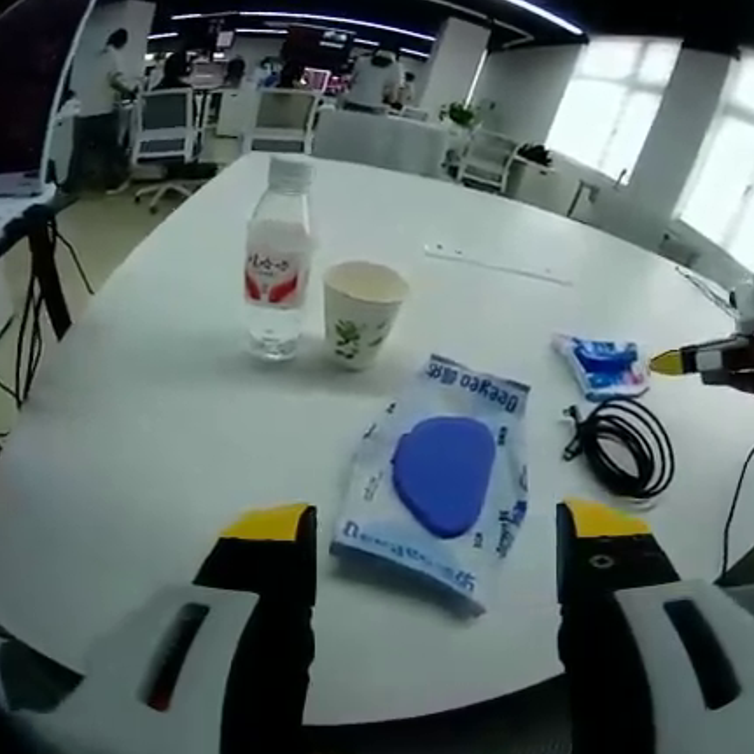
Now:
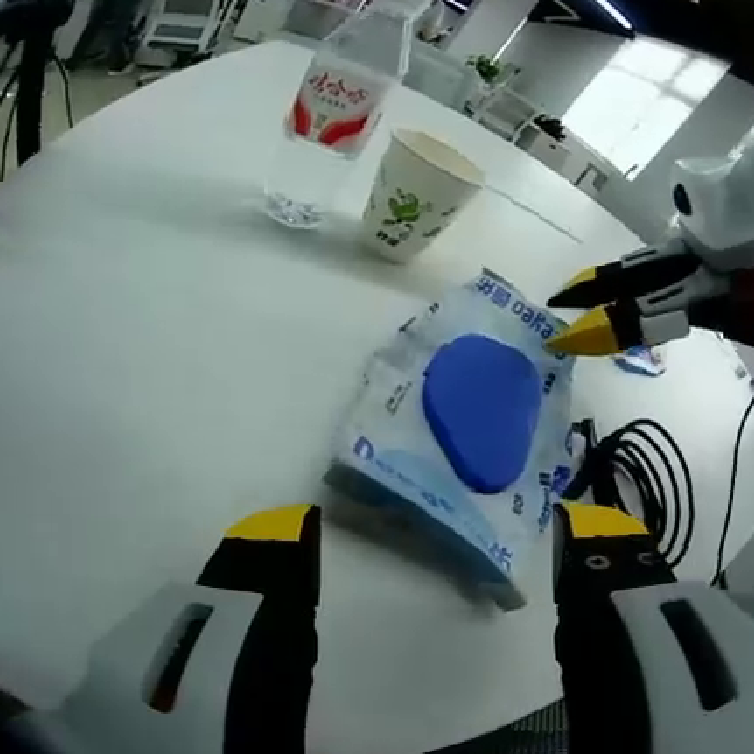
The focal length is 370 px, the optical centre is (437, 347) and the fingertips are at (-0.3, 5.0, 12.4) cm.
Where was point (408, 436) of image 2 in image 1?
[384, 511]
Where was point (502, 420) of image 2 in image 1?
[461, 478]
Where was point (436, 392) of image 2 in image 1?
[402, 474]
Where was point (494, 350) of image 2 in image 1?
[448, 425]
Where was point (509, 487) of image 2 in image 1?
[470, 528]
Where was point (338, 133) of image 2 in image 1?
[282, 292]
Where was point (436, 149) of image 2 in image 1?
[366, 275]
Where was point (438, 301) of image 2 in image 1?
[394, 400]
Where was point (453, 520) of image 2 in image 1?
[424, 564]
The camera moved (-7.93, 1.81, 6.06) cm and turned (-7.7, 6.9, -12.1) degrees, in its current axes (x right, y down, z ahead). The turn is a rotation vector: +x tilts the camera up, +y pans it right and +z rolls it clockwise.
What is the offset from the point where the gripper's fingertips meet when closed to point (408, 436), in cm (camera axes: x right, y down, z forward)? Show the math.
Same point in image 1: (384, 511)
Lens distortion: too large to triangulate
Estimated depth: about 15.9 cm
Right of the camera = (x - centre x) * depth / focal length = (408 - 437) * 15.9 / 370 = -1.2 cm
Down from the camera = (y - centre y) * depth / focal length = (436 - 347) * 15.9 / 370 = 3.8 cm
From the fingertips = (right, down, depth) - fingertips = (-1.2, 3.8, 15.9) - (-0.3, 5.0, 12.4) = (-0.9, -1.2, 3.5) cm
Is that point where the fingertips would close? no
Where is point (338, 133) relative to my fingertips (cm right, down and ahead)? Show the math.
Same point in image 1: (282, 292)
Lens distortion: noticeable, but triangulation still works here
Corrected for the turn = (282, 292) rotated by (7.7, -6.9, 12.1) degrees = (242, 195)
Disparity in x = 242 - 338 = -96 px
Pixels from centre = 242 - 437 = -195 px
Depth = (focal length * move right - pixels from centre * move ahead) / disparity = (370 * (-7.93) - (-195) * 6.06) / (-96) = (-2934.1 - (-1181.7)) / (-96) = -1752.4 / (-96) = 18.3 cm
Right of the camera: about -5.7 cm
Down from the camera: about -12.4 cm
From the fingertips = (right, down, depth) - fingertips = (-5.7, -12.4, 18.3) - (-0.3, 5.0, 12.4) = (-5.4, -17.4, 5.9) cm
Is that point where the fingertips would close? no
